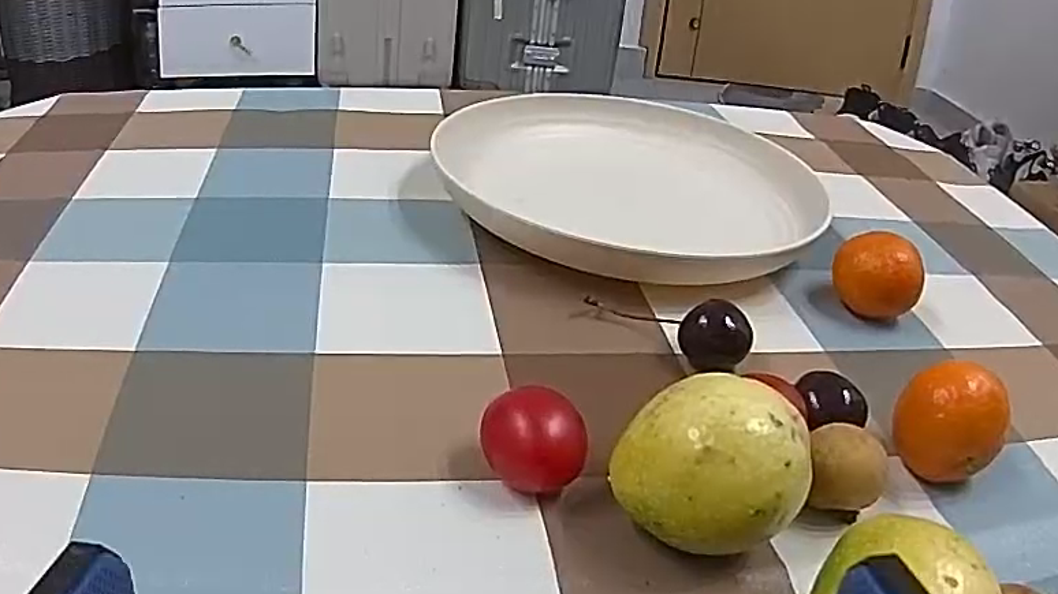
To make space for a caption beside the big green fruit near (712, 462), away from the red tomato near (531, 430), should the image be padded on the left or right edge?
right

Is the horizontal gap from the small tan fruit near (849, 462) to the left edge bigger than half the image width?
yes

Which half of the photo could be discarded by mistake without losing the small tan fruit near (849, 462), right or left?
left

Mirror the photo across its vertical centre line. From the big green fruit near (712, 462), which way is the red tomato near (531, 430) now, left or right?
right

